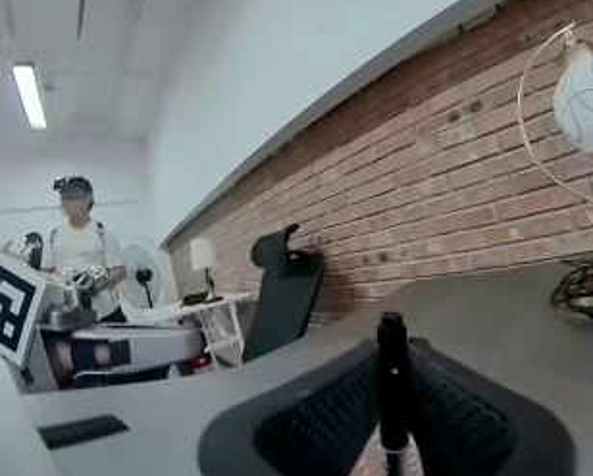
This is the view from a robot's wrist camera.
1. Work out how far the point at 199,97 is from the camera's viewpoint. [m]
2.05
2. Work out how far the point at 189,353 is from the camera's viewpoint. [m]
0.24
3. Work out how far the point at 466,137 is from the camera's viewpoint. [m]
0.65
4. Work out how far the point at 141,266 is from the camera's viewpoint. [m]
4.03
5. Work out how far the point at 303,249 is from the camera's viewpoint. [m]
1.38
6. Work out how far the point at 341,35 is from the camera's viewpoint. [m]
0.81
